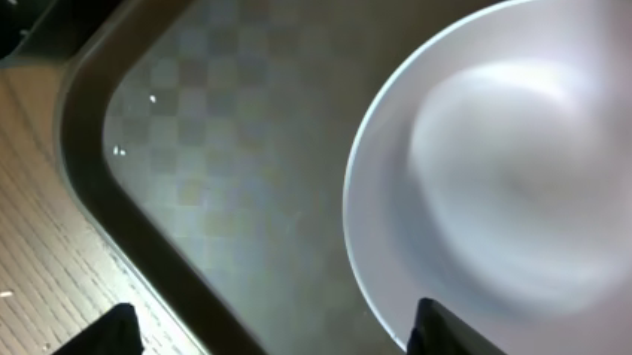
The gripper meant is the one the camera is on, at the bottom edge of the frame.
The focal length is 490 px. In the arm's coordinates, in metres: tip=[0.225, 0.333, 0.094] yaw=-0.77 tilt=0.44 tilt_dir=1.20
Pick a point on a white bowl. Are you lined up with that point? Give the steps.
White bowl: at (526, 185)
Where the gripper would land: (313, 249)
Gap right in the image ≈ 0.080 m
Gap up in the image ≈ 0.027 m
Image right, in the arm's axes = (cos(yaw), sin(yaw)) = (cos(-0.77), sin(-0.77)) = (0.718, -0.696)
Image up, in the arm's axes = (-sin(yaw), cos(yaw)) = (0.696, 0.718)
Move = gap right × image right + gap up × image up = 0.080 × (0.718, -0.696) + 0.027 × (0.696, 0.718) = (0.076, -0.036) m
Goal = tip + move = (0.225, 0.333) + (0.076, -0.036) = (0.301, 0.297) m
Length of the move = √(0.076² + (-0.036)²) = 0.084 m
Lined up (within 0.02 m)? 0.084 ≥ 0.02, so no
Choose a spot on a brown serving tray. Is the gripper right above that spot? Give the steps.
Brown serving tray: at (227, 126)
Where the gripper would land: (313, 249)
Gap right in the image ≈ -0.035 m
Gap up in the image ≈ 0.049 m
Image right, in the arm's axes = (cos(yaw), sin(yaw)) = (cos(-0.77), sin(-0.77)) = (0.718, -0.696)
Image up, in the arm's axes = (-sin(yaw), cos(yaw)) = (0.696, 0.718)
Move = gap right × image right + gap up × image up = -0.035 × (0.718, -0.696) + 0.049 × (0.696, 0.718) = (0.009, 0.060) m
Goal = tip + move = (0.225, 0.333) + (0.009, 0.060) = (0.234, 0.393) m
Length of the move = √(0.009² + 0.060²) = 0.061 m
Lined up (within 0.02 m)? 0.061 ≥ 0.02, so no
